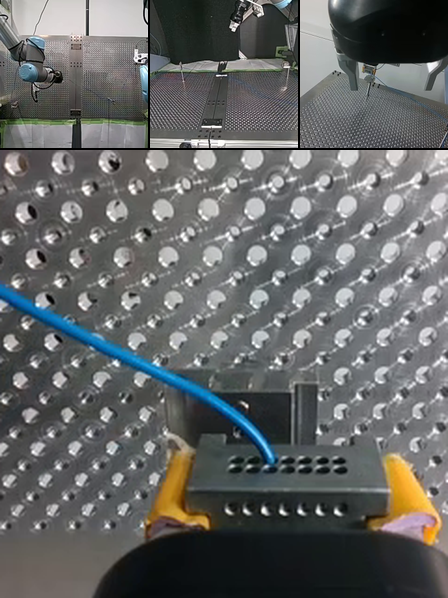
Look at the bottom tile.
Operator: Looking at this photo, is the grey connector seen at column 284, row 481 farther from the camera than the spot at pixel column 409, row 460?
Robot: no
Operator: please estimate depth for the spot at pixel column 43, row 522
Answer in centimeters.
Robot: 31.3 centimeters
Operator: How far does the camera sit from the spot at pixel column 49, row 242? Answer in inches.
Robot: 10.0 inches
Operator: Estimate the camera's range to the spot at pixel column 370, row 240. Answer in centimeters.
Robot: 23.7 centimeters
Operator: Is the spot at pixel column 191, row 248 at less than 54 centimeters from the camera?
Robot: yes
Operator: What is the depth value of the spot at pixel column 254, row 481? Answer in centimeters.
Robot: 10.2 centimeters
